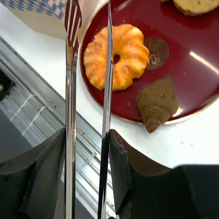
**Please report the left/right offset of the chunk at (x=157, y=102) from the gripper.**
112 mm to the right

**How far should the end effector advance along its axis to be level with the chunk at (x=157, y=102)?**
129 mm

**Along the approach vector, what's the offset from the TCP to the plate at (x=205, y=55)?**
222 mm

